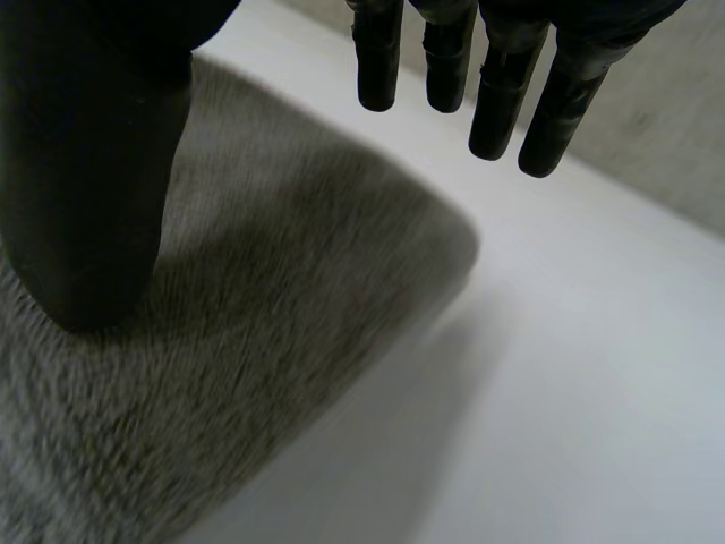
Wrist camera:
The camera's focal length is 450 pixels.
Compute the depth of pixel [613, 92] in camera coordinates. Approx. 0.540m.
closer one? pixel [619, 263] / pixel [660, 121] Pixel [619, 263].
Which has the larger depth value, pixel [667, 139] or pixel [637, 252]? Pixel [667, 139].
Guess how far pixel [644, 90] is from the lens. Approx. 0.521m.
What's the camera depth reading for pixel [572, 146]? Approx. 0.584m.
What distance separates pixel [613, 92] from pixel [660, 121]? Approx. 0.065m.
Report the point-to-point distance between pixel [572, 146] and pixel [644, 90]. Approx. 0.097m.
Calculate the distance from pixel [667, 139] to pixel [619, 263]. Approx. 0.254m.
